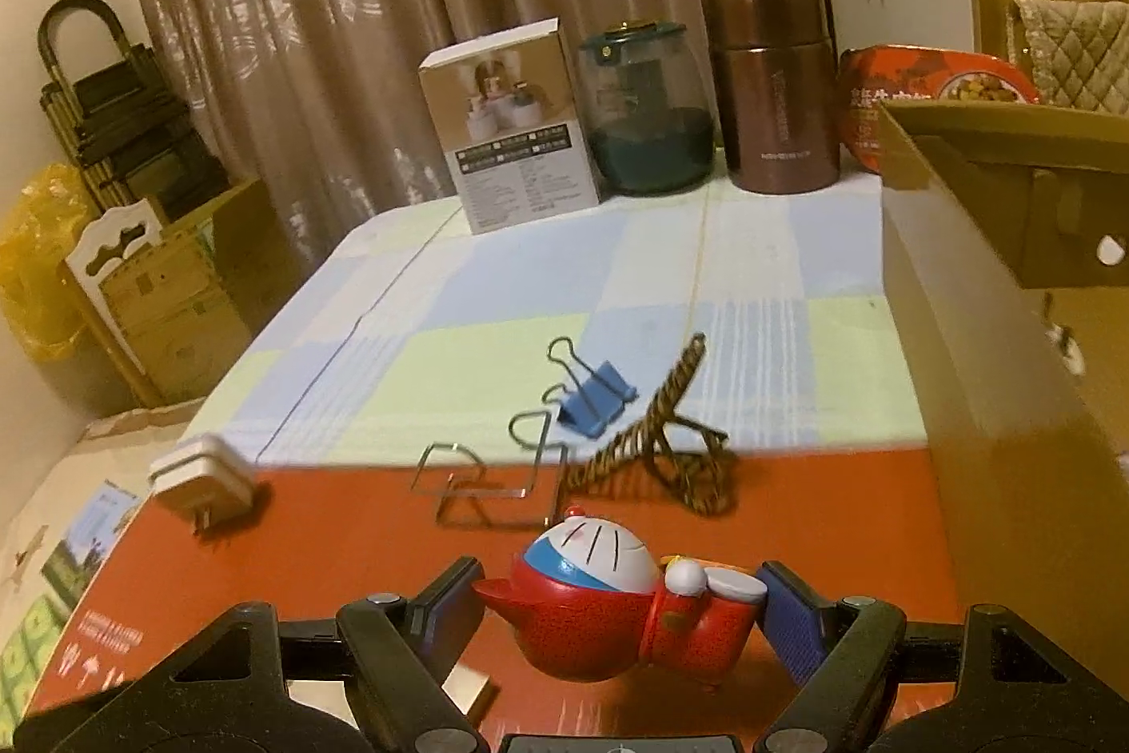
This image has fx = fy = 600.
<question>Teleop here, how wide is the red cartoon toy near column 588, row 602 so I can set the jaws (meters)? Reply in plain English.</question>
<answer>To fit around the red cartoon toy near column 588, row 602, the fingers should spread 0.035 meters.</answer>
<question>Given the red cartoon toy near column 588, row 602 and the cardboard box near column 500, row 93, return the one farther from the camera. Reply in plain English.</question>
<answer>Of the red cartoon toy near column 588, row 602 and the cardboard box near column 500, row 93, the one with the larger depth is the cardboard box.</answer>
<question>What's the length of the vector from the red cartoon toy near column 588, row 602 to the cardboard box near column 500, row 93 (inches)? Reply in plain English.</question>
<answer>The distance separating the red cartoon toy near column 588, row 602 and the cardboard box near column 500, row 93 is roughly 19.3 inches.</answer>
